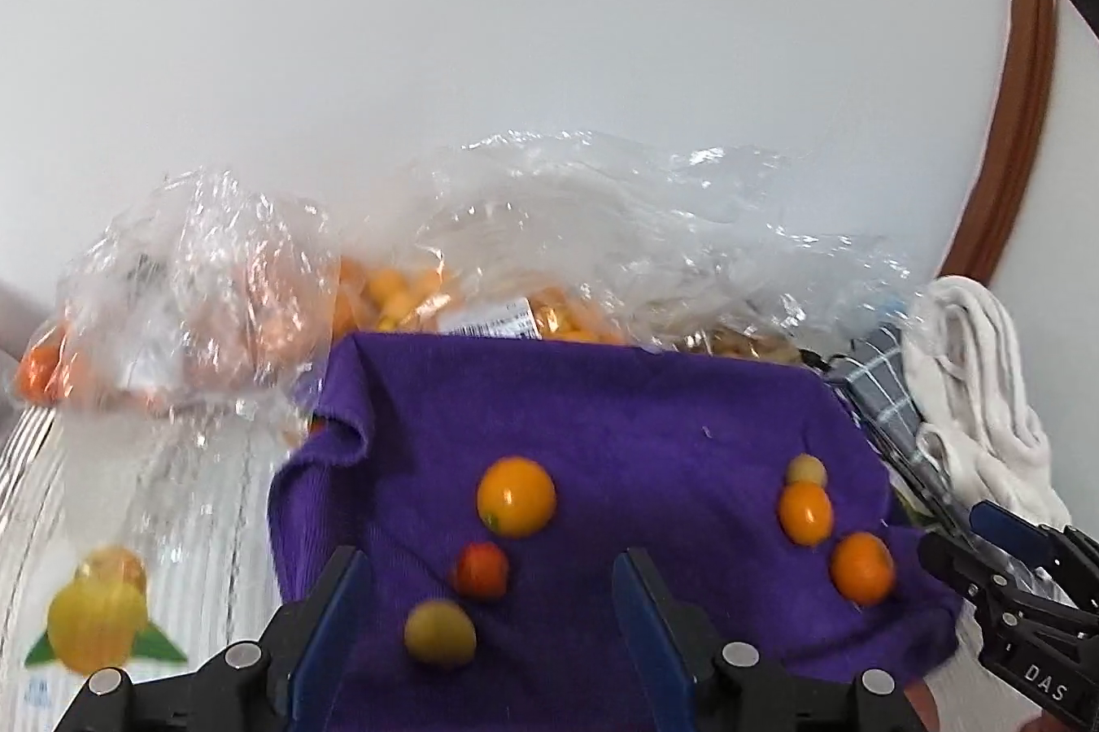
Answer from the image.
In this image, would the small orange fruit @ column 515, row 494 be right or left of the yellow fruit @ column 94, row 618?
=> right
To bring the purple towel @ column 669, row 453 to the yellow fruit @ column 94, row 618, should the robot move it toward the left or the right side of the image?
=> left
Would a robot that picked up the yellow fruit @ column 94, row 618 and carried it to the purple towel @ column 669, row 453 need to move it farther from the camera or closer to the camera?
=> farther
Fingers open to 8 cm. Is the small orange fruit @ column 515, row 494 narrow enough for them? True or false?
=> true
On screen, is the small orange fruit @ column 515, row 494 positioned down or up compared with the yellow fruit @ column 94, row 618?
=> up
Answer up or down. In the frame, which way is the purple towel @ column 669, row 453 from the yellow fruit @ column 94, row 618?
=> up
